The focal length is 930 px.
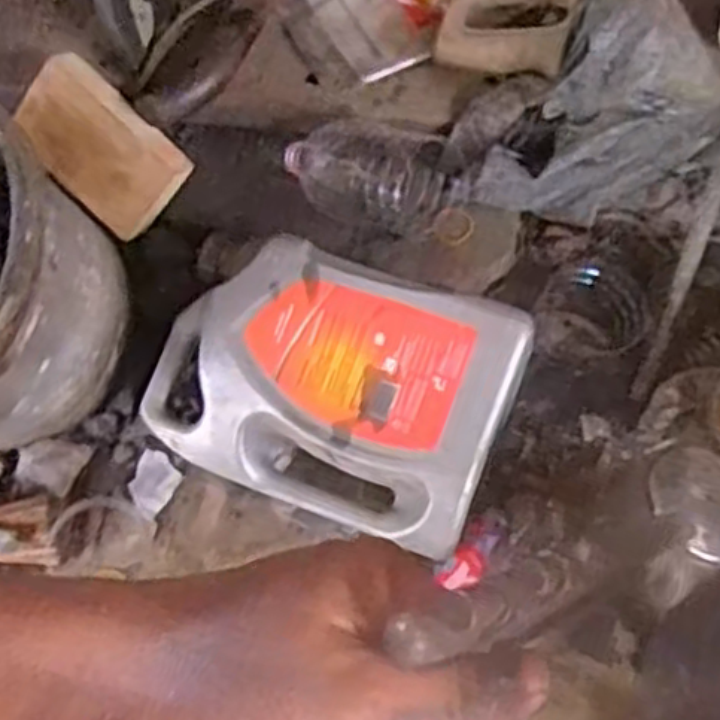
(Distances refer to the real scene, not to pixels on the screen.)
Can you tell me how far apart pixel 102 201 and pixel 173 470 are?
244 mm

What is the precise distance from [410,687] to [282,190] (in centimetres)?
61.6

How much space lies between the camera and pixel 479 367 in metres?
0.678

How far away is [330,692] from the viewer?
262 millimetres

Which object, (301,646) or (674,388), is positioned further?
(674,388)

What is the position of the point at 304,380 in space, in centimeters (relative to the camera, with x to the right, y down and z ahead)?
(-4.1, 1.6, 70.1)

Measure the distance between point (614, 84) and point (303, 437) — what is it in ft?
1.173

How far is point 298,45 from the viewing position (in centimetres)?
82.7

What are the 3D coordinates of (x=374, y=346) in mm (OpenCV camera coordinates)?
(11, -10, 697)

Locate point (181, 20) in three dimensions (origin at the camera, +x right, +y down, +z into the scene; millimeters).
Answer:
(-159, -303, 838)

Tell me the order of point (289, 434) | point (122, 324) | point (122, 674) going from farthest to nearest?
point (122, 324)
point (289, 434)
point (122, 674)

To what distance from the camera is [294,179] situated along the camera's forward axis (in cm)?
82.0

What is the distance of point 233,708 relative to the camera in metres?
0.261

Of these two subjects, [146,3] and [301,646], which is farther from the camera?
[146,3]

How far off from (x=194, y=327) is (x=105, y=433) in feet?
0.488

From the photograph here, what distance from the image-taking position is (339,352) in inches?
27.65

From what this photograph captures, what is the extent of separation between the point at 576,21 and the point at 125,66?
0.382 metres

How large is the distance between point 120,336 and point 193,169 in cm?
16.2

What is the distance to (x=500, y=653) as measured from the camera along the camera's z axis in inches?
10.92

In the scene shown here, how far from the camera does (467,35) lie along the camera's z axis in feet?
2.520

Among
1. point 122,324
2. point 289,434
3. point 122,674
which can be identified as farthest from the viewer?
point 122,324

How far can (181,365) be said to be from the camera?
0.759 m

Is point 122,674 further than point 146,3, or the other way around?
point 146,3
